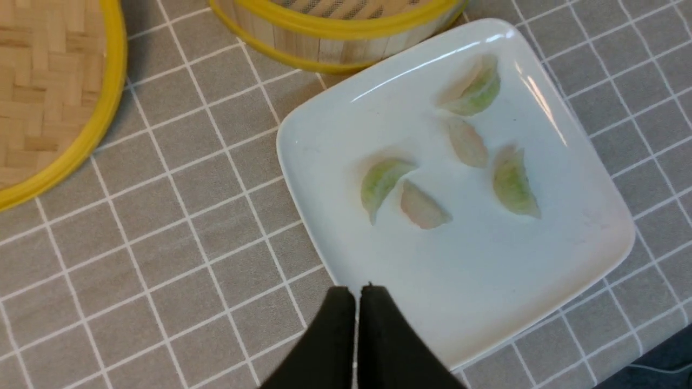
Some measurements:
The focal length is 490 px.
- From where this photo was taken, how far away is the point at (103, 19)?
- 36.9 centimeters
- How far off is the point at (234, 275) from whoever took this picture?
- 37.8 centimeters
- how far is it the point at (303, 260) to the point at (117, 73)
- 20.0 centimeters
- What's the z-distance of the point at (303, 260) from the camera?
- 38.5 centimeters
